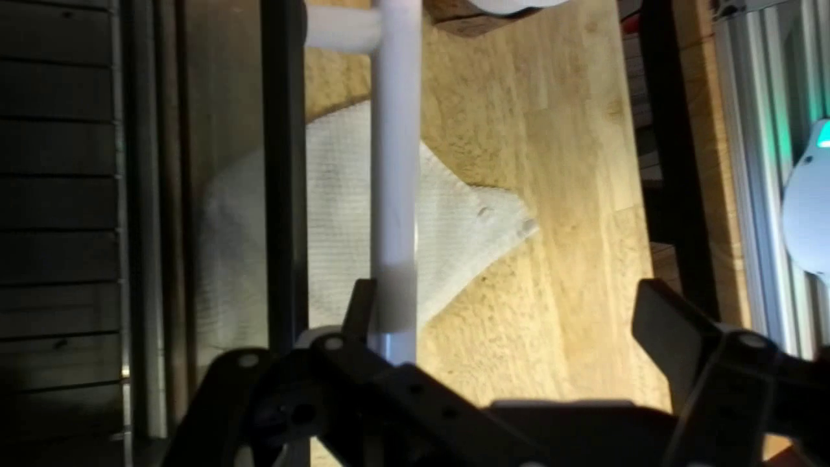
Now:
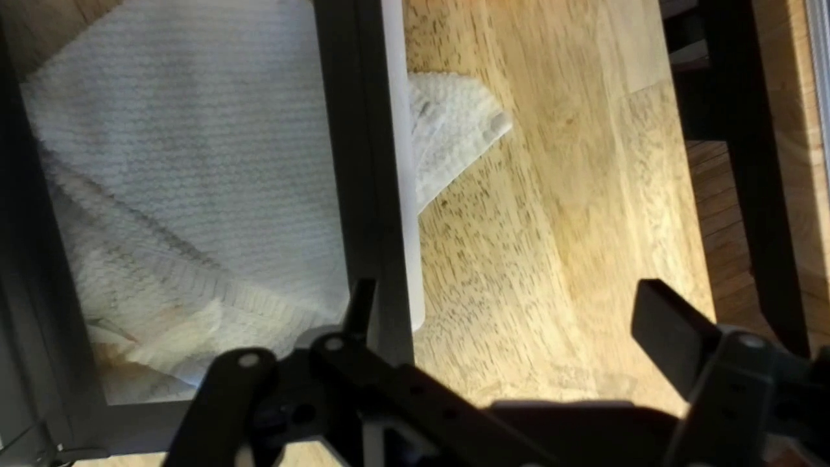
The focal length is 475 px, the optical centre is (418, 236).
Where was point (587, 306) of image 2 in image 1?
[577, 365]
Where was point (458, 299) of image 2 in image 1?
[485, 352]
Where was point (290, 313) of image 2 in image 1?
hidden
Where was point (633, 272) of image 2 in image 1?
[610, 342]
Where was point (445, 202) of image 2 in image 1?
[484, 278]
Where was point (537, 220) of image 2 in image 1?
[546, 297]
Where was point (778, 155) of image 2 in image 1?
[712, 260]
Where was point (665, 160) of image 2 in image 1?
[637, 260]
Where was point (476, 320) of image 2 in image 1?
[497, 370]
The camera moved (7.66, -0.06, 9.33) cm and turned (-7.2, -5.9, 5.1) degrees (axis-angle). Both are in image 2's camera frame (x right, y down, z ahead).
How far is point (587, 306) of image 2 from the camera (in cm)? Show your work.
In image 1: (577, 365)
Lens distortion: small
Without the rotation = (577, 365) rotated by (7.2, 5.9, -5.1) degrees = (637, 290)
Parallax in x = 637 - 587 = 50 px
Pixels from centre = 637 - 418 = 219 px
Depth = (focal length * move right - pixels from centre * move ahead) / parallax = (475 * 7.66 - 219 * 9.33) / 50 = (3638.5 - 2043.27) / 50 = 1595.23 / 50 = 31.9 cm
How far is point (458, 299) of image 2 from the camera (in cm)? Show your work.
In image 1: (485, 352)
Lens distortion: small
Without the rotation = (485, 352) rotated by (7.2, 5.9, -5.1) degrees = (541, 284)
Parallax in x = 541 - 458 = 83 px
Pixels from centre = 541 - 418 = 123 px
Depth = (focal length * move right - pixels from centre * move ahead) / parallax = (475 * 7.66 - 123 * 9.33) / 83 = (3638.5 - 1147.59) / 83 = 2490.91 / 83 = 30.0 cm
